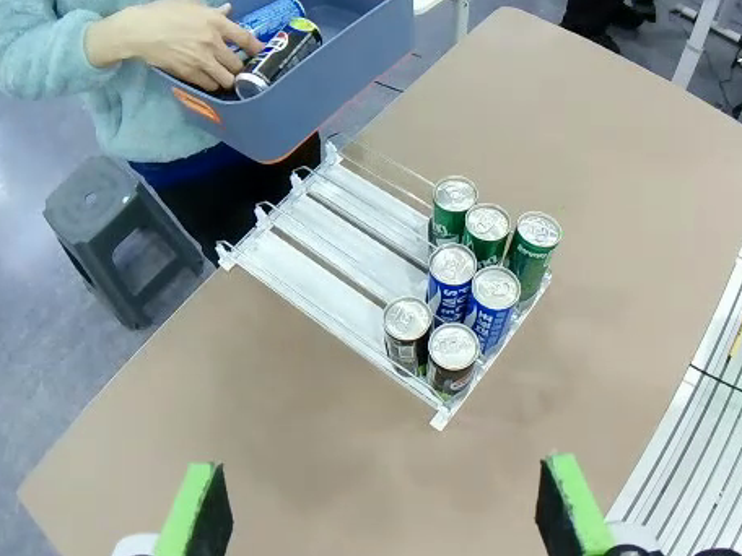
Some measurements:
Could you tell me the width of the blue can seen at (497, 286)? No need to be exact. 0.05 metres.
